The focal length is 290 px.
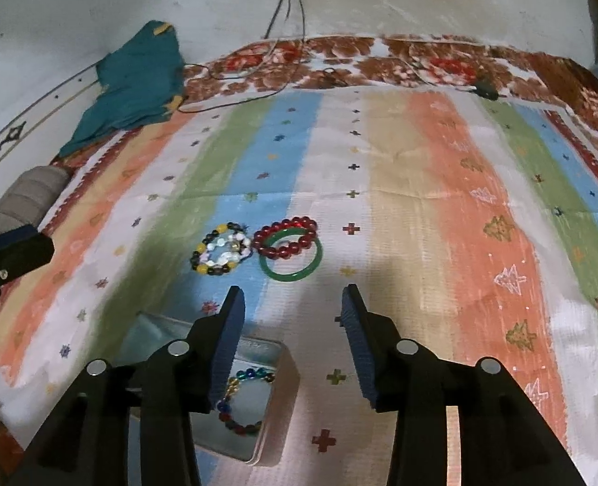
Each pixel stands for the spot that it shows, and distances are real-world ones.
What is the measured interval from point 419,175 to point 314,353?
0.281 m

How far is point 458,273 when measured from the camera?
26.9 centimetres

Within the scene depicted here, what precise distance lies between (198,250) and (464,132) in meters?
0.496

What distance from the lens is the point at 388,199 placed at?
0.351 m

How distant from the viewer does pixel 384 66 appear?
26.24 inches

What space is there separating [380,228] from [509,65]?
0.788 metres

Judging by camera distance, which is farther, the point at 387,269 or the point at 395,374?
the point at 387,269

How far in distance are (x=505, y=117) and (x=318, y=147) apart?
44.1 centimetres

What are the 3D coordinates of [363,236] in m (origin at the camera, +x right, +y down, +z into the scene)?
(0.073, -0.007, 0.321)

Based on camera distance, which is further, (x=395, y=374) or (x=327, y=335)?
(x=327, y=335)

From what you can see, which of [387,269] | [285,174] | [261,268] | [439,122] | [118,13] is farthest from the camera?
[118,13]

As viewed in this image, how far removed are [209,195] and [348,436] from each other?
14.75 inches

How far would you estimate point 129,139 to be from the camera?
664 mm

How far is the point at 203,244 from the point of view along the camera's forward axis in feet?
1.166

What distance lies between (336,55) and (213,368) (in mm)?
926

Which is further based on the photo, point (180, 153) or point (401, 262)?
point (180, 153)

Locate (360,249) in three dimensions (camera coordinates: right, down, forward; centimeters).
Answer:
(6.7, 0.8, 31.0)

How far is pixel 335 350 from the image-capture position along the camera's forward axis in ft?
0.791

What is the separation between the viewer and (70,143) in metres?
0.682

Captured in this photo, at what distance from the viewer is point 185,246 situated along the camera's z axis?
35.8 centimetres

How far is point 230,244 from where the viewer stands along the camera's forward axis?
0.348m

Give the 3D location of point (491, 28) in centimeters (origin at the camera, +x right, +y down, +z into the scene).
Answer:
(65.7, -71.0, 58.6)

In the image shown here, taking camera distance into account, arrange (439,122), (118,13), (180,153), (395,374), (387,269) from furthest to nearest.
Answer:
1. (118,13)
2. (180,153)
3. (439,122)
4. (387,269)
5. (395,374)
